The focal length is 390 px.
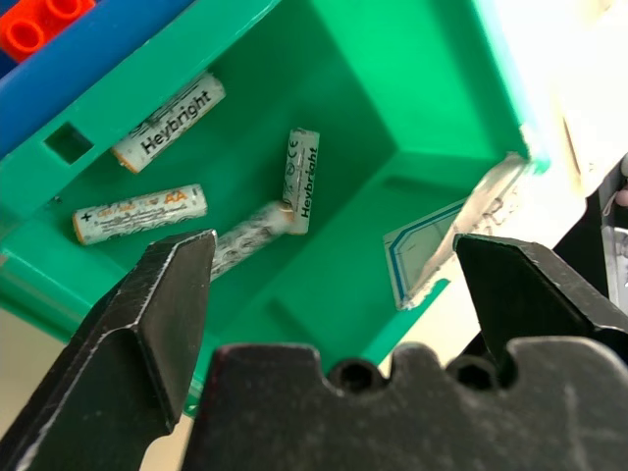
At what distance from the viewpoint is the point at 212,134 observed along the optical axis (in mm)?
194

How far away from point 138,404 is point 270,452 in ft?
0.105

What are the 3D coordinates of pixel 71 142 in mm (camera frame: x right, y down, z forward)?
(-57, -22, 92)

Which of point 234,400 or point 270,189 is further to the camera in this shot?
point 270,189

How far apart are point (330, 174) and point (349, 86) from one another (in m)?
0.050

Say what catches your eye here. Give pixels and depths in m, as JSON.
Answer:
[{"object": "batteries", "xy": [303, 180], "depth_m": 0.210}, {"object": "green bin", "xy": [392, 108], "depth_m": 0.216}]

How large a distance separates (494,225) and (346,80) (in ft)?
0.376

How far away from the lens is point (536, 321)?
72 millimetres

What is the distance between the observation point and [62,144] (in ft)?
0.300

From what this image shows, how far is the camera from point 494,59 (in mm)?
134

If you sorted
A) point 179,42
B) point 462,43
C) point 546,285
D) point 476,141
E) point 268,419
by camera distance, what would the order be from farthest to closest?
point 476,141 > point 462,43 > point 179,42 > point 546,285 > point 268,419

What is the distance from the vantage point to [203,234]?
0.315ft

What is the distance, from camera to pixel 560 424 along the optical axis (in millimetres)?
43

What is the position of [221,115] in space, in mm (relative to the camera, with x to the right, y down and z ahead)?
(-44, -59, 193)

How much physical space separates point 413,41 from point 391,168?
0.306 ft

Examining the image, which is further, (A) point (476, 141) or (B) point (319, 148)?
(B) point (319, 148)

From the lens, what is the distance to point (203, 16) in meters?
0.099

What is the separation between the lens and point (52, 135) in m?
0.090
